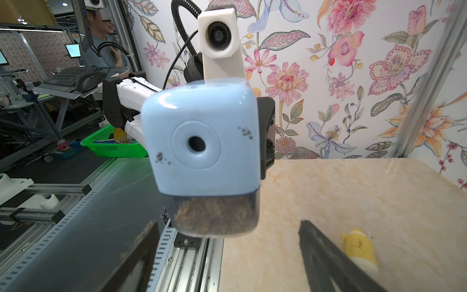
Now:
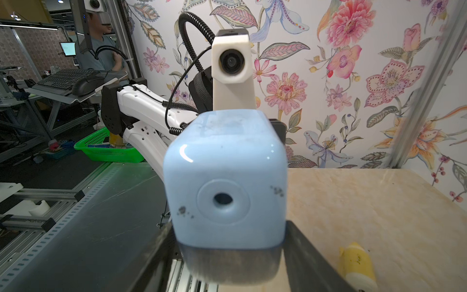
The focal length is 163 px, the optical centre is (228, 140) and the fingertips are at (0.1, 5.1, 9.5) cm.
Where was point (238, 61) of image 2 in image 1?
[224, 34]
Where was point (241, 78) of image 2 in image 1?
[228, 52]
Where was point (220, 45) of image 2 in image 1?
[206, 17]
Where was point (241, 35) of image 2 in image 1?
[227, 9]
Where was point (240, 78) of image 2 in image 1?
[228, 52]
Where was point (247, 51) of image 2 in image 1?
[232, 23]
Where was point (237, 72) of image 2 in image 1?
[224, 46]
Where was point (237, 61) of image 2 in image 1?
[224, 35]
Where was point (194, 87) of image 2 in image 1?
[187, 71]
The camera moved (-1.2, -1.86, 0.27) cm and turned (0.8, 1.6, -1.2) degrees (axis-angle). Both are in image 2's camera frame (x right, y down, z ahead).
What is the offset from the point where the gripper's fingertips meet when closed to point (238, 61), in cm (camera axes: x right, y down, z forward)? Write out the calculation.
Same point in image 1: (224, 34)
Lens distortion: small, but non-square pixels can throw off triangulation
Depth ≈ 12.9 cm
Right of the camera ≈ 0.8 cm
Down from the camera ≈ -5.8 cm
Offset = (right, down, depth) − fingertips = (0.8, -5.8, 12.9) − (0.1, 5.1, 9.5) = (0.7, -10.9, 3.4) cm
Between the fingers? no
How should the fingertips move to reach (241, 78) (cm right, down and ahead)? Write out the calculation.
Same point in image 1: (228, 52)
Lens distortion: small, but non-square pixels can throw off triangulation
Depth ≈ 13.3 cm
Right of the camera ≈ 1.1 cm
Down from the camera ≈ -4.7 cm
Offset = (right, down, depth) − fingertips = (1.1, -4.7, 13.3) − (0.1, 5.1, 9.5) = (1.0, -9.8, 3.8) cm
Between the fingers? no
